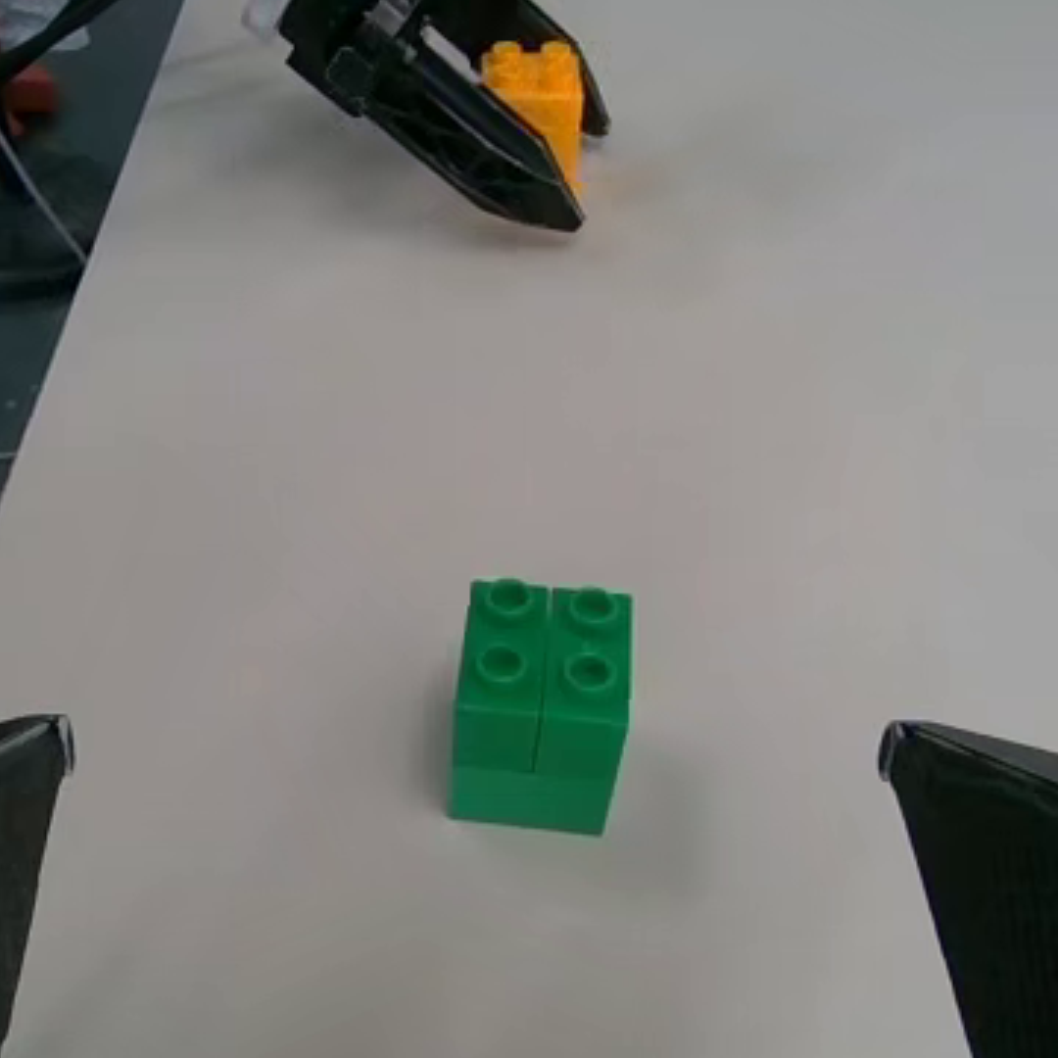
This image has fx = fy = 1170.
From the camera's viewpoint, the farther of the orange-yellow cube @ column 536, row 80 and the green brick @ column 504, row 636 is the orange-yellow cube.
The estimated length of the green brick @ column 504, row 636 is 1.3 inches.
A grasp on the green brick @ column 504, row 636 requires a jaw opening of about 0.6 inches.
